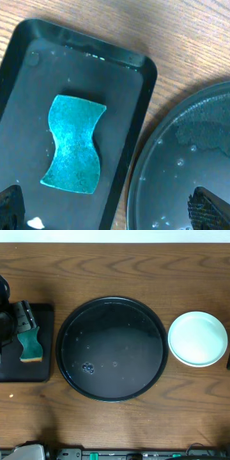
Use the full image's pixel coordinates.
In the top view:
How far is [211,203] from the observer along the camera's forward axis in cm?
8.4

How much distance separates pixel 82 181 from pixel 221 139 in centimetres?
20.7

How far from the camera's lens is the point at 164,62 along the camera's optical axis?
341mm

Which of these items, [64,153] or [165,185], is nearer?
[64,153]

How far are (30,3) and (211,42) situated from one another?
27.4 cm

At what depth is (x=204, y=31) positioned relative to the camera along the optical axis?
0.355 m

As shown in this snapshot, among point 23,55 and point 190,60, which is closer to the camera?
point 23,55

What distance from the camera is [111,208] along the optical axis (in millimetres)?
300

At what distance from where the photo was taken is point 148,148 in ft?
1.045

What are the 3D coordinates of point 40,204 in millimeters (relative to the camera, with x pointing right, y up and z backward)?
(-98, -118, -297)

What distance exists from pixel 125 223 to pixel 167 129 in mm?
141

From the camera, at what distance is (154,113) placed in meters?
0.331

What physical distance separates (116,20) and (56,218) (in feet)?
0.950

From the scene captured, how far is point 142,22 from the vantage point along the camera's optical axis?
343 mm

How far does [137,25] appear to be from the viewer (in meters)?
0.342

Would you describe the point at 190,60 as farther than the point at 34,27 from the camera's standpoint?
Yes

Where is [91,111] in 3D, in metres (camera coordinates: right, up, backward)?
(-0.030, 0.004, -0.289)

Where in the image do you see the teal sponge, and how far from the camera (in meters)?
[74, 153], 0.281 meters
